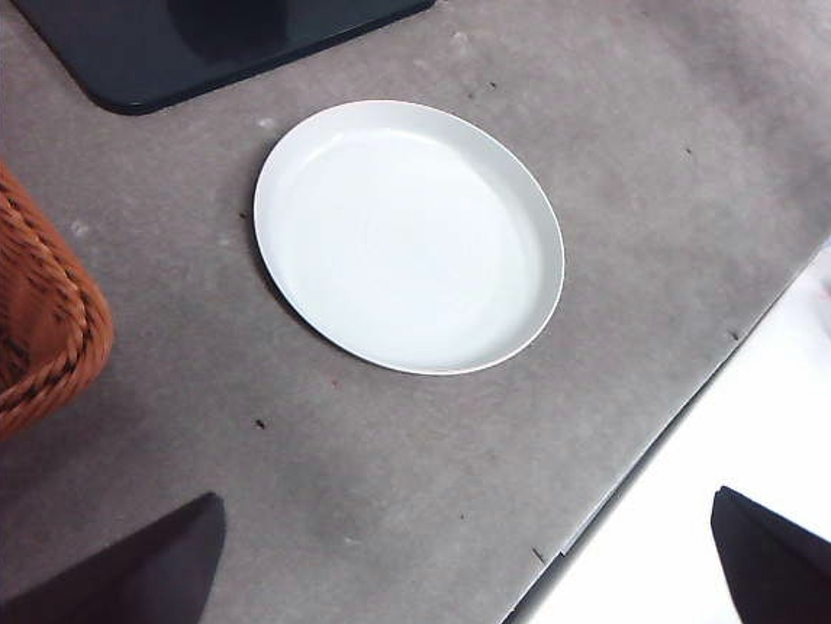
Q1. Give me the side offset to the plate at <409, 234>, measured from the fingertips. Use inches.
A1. 1.5 in left.

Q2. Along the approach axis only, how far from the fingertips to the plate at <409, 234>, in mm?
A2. 294 mm.

